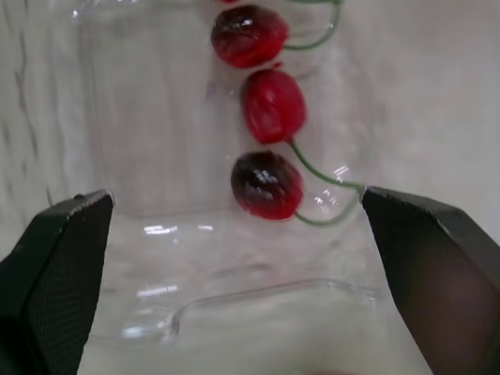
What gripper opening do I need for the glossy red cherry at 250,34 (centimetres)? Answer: around 2.9 centimetres
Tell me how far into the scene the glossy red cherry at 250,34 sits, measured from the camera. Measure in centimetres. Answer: around 14.2 centimetres
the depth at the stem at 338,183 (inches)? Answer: around 6.9 inches
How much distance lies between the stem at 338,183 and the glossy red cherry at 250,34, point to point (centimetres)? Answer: around 8.1 centimetres
